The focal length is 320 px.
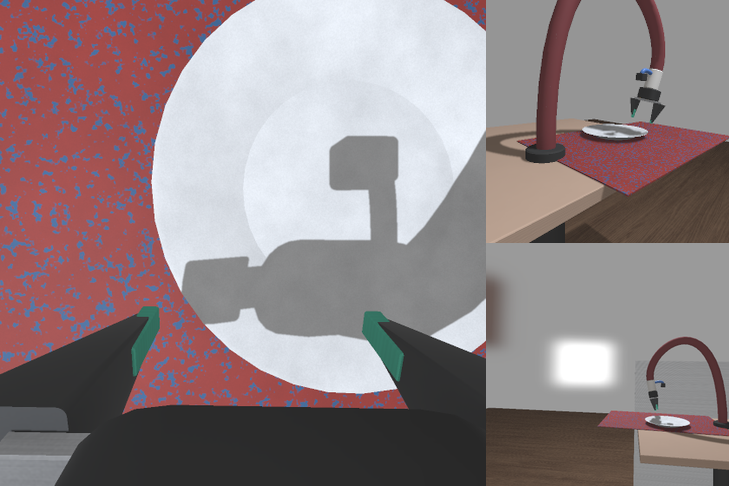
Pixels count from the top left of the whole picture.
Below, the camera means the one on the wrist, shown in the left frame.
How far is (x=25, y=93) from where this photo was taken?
0.575ft

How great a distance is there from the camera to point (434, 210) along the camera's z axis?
0.647ft

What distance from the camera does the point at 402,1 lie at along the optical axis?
17.8 centimetres

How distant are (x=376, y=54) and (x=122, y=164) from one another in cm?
16.2

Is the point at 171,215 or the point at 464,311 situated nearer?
the point at 171,215

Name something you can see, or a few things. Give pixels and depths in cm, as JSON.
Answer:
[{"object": "plate", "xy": [329, 183], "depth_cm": 19.0}]

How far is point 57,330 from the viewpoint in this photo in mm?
179

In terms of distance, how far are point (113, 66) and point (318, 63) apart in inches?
4.60

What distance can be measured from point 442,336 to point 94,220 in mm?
212

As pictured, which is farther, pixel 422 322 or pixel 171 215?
pixel 422 322

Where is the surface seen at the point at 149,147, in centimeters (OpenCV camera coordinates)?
(-5.4, -5.5, 18.3)

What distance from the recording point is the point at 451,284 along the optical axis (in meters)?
0.193

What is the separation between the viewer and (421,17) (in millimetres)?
181

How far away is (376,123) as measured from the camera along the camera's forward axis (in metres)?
0.192

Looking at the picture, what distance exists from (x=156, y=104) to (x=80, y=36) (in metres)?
0.055

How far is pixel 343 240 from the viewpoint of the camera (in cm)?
19.1

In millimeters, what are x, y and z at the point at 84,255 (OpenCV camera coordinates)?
(-90, 7, 180)
